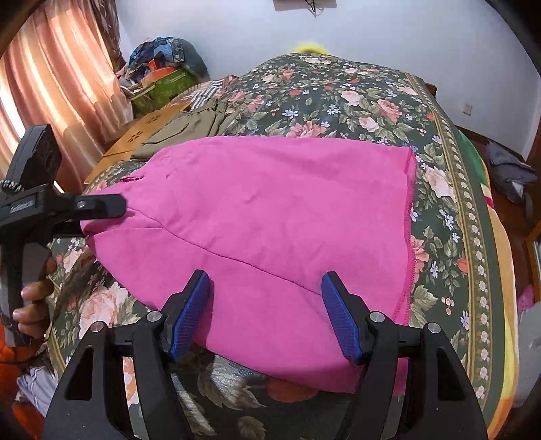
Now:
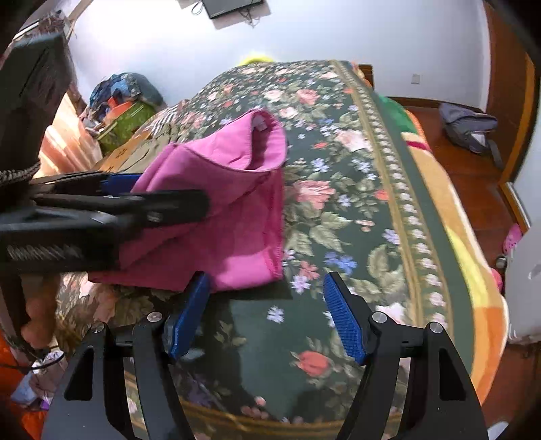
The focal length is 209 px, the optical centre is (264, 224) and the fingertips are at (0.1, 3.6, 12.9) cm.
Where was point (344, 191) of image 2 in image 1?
[435, 257]
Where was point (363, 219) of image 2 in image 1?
[447, 297]
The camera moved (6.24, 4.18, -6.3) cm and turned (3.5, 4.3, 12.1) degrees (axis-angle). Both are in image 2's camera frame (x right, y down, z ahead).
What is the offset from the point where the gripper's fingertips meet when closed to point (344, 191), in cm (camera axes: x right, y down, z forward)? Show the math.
Same point in image 1: (435, 257)
Lens distortion: too large to triangulate
Depth ≈ 21.9 cm
Right of the camera ≈ 8.9 cm
Down from the camera ≈ -3.7 cm
From the fingertips = (right, down, depth) - fingertips = (8.9, -3.7, 21.9) - (0.1, 3.6, 12.9) = (8.8, -7.3, 9.0) cm
Is that point where the fingertips would close? no
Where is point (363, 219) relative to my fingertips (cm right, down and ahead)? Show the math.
Same point in image 1: (447, 297)
Lens distortion: too large to triangulate
Depth ≈ 19.4 cm
Right of the camera ≈ 10.0 cm
Down from the camera ≈ -0.5 cm
From the fingertips = (right, down, depth) - fingertips = (10.0, -0.5, 19.4) - (0.1, 3.6, 12.9) = (9.9, -4.1, 6.5) cm
Is that point where the fingertips would close? no
